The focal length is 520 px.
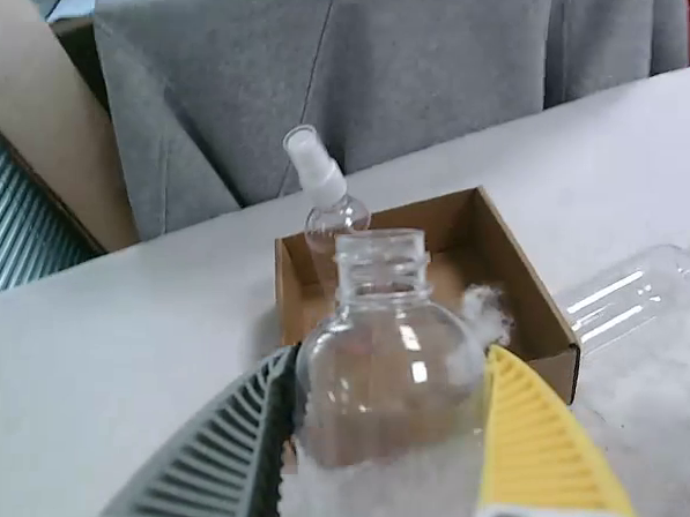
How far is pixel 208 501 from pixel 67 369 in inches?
16.00

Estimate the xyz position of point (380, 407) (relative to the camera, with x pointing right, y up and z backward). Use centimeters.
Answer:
(0.7, -2.8, -9.9)

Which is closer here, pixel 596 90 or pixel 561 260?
pixel 561 260

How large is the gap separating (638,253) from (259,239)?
31.3 cm

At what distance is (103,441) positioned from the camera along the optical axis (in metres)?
0.359

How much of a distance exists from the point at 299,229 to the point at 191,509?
414 mm

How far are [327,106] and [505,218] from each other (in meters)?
0.197

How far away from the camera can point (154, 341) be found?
0.424m

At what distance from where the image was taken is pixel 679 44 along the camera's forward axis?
0.502 m

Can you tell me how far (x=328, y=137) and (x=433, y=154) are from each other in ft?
0.348

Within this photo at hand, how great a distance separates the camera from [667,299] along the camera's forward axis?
0.324 metres

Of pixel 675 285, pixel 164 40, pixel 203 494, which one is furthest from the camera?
pixel 164 40

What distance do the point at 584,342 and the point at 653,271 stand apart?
75 mm

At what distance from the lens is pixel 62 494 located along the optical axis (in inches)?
13.20

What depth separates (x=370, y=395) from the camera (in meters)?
0.099

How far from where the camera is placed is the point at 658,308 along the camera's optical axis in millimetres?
321

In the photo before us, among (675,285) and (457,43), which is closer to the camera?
(675,285)

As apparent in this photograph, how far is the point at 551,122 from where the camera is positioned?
19.94 inches

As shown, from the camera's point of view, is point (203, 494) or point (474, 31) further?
point (474, 31)

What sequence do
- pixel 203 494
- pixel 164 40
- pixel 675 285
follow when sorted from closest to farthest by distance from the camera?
1. pixel 203 494
2. pixel 675 285
3. pixel 164 40

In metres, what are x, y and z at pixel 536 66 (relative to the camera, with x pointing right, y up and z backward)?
(0.182, 0.182, -0.495)

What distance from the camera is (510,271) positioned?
1.143 ft

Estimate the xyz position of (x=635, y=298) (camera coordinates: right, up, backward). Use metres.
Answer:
(0.185, -0.025, -0.331)
